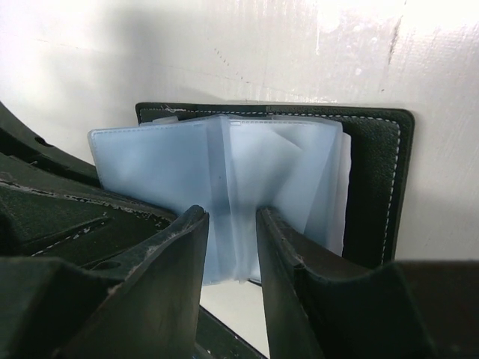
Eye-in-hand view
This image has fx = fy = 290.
Measure the sideways offset of the card holder seen at x=379, y=132 from the jaws. A rough figure will do. Say it as you would aloud.
Answer: Right: fifty-three millimetres
i need the depth for the card holder seen at x=379, y=132
A rough figure will do. Say it as you would aloud.
Answer: One hundred four millimetres
